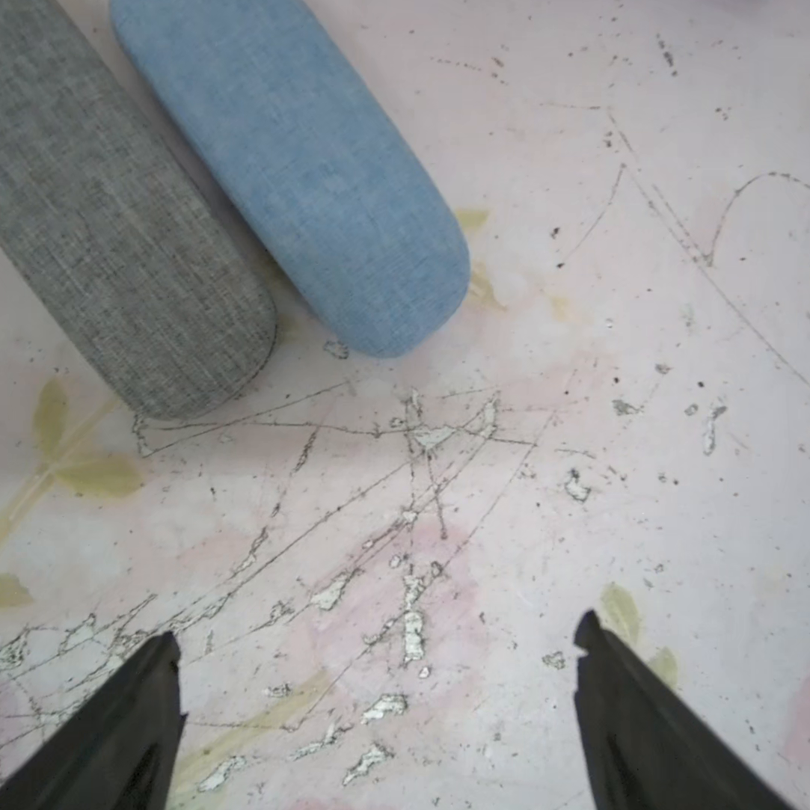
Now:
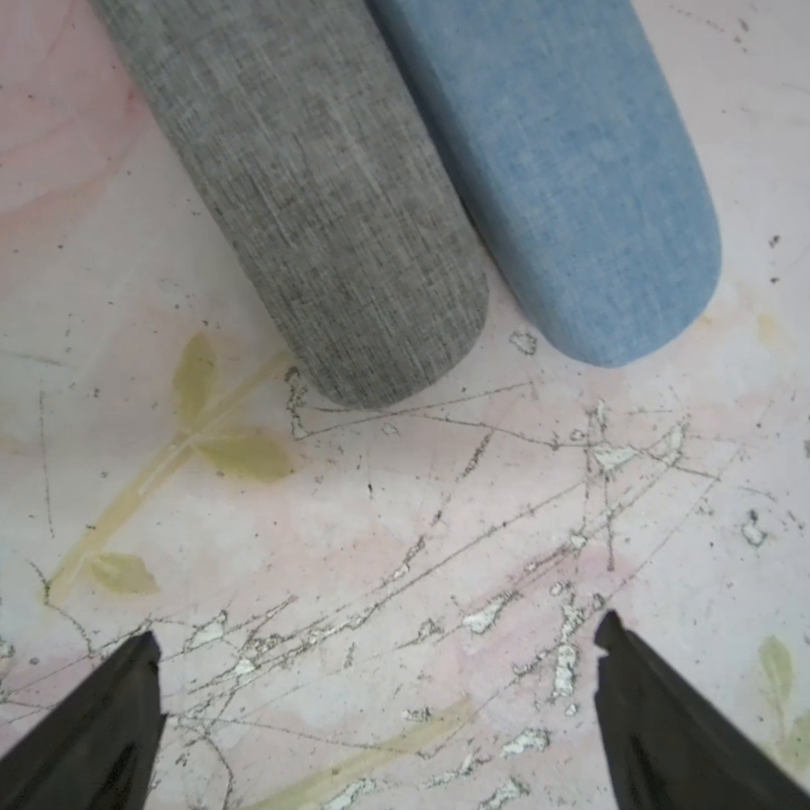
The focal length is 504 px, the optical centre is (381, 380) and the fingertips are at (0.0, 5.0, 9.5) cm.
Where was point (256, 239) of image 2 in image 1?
[58, 294]
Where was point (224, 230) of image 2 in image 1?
[35, 291]
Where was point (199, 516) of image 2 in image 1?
[63, 533]
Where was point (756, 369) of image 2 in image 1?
[556, 343]
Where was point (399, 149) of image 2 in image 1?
[167, 208]
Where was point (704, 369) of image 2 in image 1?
[506, 350]
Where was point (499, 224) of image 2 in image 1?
[271, 254]
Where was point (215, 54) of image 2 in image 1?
[10, 161]
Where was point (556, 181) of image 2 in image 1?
[301, 213]
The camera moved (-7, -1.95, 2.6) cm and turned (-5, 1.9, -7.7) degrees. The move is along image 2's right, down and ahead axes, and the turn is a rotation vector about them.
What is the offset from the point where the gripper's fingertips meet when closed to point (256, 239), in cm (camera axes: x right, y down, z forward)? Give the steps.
In image 1: (58, 294)
Lens distortion: small
Without the rotation = (58, 294) rotated by (5, -1.9, 7.7) degrees = (44, 200)
Shift in x = 44 - 256 = -212 px
Pixels from centre = 44 - 381 = -337 px
Depth = (focal length · move right - pixels from centre · move ahead) / shift = (504 · (-7) - (-337) · 2.6) / (-212) = (-3528 - (-876.2)) / (-212) = -2651.8 / (-212) = 12.5 cm
Right of the camera ≈ -3.1 cm
Down from the camera ≈ -3.3 cm
From the fingertips = (right, down, depth) - fingertips = (-3.1, -3.3, 12.5) - (0.0, 5.0, 9.5) = (-3.1, -8.3, 3.0) cm
Between the fingers? no
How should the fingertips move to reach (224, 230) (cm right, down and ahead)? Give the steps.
In image 1: (35, 291)
Lens distortion: small
Without the rotation = (35, 291) rotated by (5, -1.9, 7.7) degrees = (20, 193)
Shift in x = 20 - 224 = -204 px
Pixels from centre = 20 - 381 = -361 px
Depth = (focal length · move right - pixels from centre · move ahead) / shift = (504 · (-7) - (-361) · 2.6) / (-204) = (-3528 - (-938.6)) / (-204) = -2589.4 / (-204) = 12.7 cm
Right of the camera ≈ -4.0 cm
Down from the camera ≈ -3.5 cm
From the fingertips = (right, down, depth) - fingertips = (-4.0, -3.5, 12.7) - (0.0, 5.0, 9.5) = (-4.0, -8.5, 3.2) cm
Between the fingers? no
